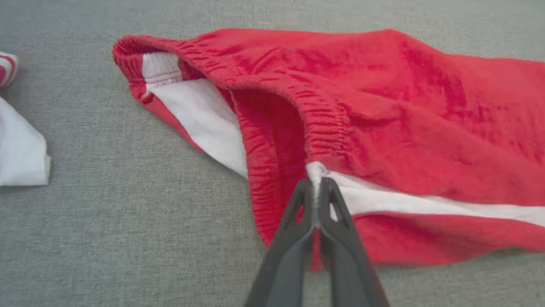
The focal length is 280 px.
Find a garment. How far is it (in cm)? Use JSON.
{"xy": [479, 150], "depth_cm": 16.0}
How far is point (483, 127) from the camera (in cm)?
17.6
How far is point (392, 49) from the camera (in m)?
0.183
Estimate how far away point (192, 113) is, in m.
0.171
